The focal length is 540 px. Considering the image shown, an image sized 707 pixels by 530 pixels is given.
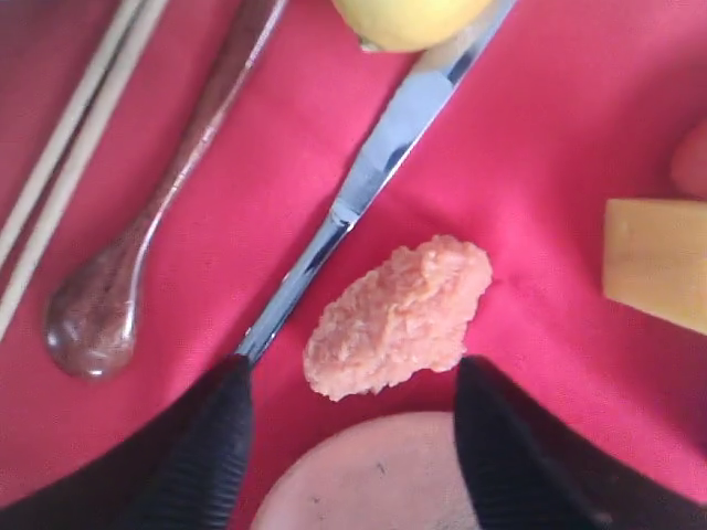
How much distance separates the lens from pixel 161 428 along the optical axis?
3.34 inches

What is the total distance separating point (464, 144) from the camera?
18.8 cm

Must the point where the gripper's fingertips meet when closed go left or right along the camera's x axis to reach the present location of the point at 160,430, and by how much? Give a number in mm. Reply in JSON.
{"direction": "left", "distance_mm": 31}

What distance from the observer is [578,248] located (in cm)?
18.4

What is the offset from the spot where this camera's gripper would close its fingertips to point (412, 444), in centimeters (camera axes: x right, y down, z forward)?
(2.0, 3.6, 7.1)

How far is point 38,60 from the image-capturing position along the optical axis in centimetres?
21.7

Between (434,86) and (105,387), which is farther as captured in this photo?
(105,387)

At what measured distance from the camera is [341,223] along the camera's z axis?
19.9 cm

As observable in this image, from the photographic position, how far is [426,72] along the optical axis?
187 millimetres

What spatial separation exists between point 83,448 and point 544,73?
233 mm

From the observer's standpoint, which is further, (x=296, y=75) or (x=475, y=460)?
(x=296, y=75)

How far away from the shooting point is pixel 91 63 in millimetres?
210

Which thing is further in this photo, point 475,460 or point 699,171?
point 699,171

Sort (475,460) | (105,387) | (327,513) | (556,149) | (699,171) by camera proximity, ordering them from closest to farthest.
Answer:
(475,460)
(699,171)
(556,149)
(327,513)
(105,387)

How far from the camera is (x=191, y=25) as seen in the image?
8.01 inches

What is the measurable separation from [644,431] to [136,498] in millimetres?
175

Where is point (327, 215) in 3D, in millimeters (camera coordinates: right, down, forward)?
(-9, -10, 201)

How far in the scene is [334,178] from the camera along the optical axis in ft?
0.65

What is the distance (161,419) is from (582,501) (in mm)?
63

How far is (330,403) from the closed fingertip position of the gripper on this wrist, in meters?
0.09

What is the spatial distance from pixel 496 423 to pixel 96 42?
7.96 inches

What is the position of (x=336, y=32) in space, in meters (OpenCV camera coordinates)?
(-0.005, -0.075, 0.193)

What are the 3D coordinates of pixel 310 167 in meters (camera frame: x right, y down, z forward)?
(-0.015, -0.028, 0.200)

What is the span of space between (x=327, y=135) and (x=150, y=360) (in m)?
0.12

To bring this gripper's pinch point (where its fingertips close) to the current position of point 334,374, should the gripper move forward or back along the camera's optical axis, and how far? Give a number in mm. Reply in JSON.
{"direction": "forward", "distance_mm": 62}

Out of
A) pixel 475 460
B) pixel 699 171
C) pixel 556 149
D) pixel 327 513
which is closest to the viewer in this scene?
pixel 475 460

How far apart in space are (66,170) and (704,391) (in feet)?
0.80
